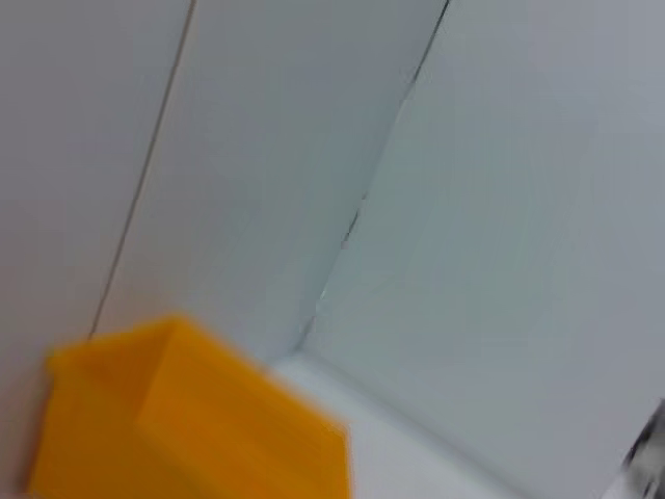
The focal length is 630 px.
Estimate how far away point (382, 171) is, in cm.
77.7
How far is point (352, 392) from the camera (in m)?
0.829
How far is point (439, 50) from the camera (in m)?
0.727
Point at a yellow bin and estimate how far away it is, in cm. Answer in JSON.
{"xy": [158, 415], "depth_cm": 55.9}
